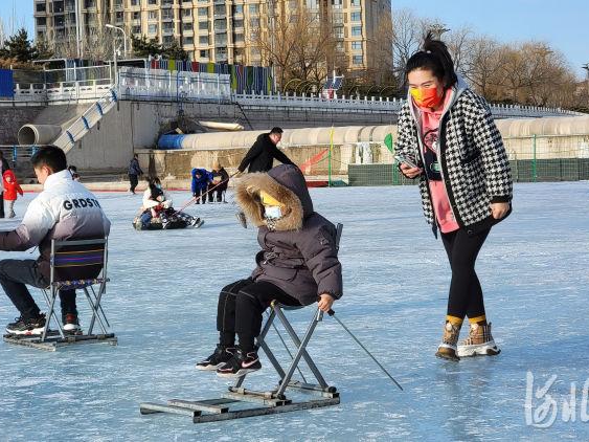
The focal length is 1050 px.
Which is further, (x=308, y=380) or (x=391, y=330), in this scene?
(x=391, y=330)

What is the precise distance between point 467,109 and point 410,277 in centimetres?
413

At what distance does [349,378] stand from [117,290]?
164 inches

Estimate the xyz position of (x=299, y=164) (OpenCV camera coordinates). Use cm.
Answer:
(21, -223, 4184)

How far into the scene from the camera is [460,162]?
5.20 meters

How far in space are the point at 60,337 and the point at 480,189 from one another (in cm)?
270

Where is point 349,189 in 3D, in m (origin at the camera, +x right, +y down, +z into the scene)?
(1.68, -0.97, 31.82)

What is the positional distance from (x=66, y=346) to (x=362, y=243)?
7129 mm

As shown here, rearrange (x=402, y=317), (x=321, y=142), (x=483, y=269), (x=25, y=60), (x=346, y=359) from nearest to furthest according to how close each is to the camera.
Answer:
(x=346, y=359) < (x=402, y=317) < (x=483, y=269) < (x=321, y=142) < (x=25, y=60)

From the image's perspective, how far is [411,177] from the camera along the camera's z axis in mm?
5373

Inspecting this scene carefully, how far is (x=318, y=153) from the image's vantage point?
41471 millimetres

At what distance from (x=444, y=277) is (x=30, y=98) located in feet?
159

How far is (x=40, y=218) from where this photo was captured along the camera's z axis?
231 inches

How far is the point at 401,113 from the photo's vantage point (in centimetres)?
553

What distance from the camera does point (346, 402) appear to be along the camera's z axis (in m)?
4.60

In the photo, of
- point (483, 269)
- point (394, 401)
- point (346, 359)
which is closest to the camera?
point (394, 401)

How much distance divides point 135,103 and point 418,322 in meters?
47.2

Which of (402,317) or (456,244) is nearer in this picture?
(456,244)

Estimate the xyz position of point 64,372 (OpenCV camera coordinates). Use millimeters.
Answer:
(-1190, 782, 5431)

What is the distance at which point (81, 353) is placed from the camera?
5.98m

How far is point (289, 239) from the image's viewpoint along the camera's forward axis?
4.42 meters

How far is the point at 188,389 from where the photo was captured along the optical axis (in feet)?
16.2

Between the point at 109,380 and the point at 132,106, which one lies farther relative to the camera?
the point at 132,106
